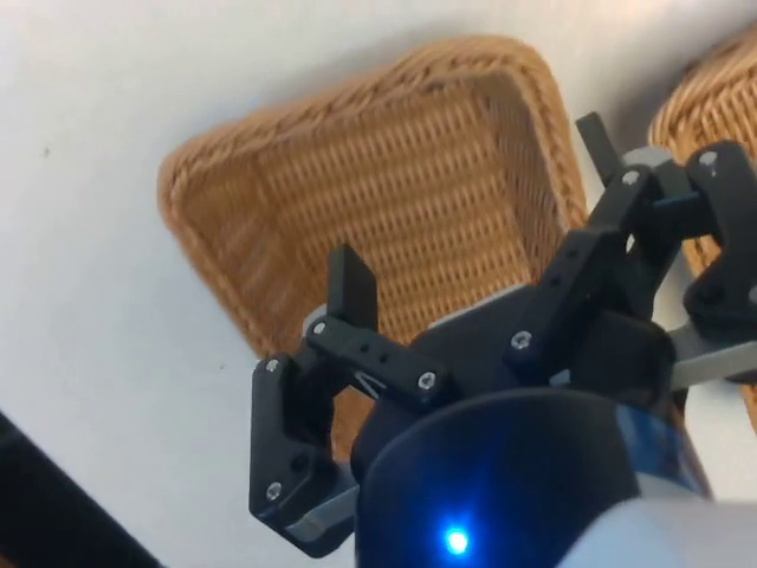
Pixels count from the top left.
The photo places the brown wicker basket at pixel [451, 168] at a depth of 0.40 m.
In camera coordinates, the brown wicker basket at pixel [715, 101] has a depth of 0.32 m.
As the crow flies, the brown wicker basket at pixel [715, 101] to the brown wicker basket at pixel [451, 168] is 0.14 m.
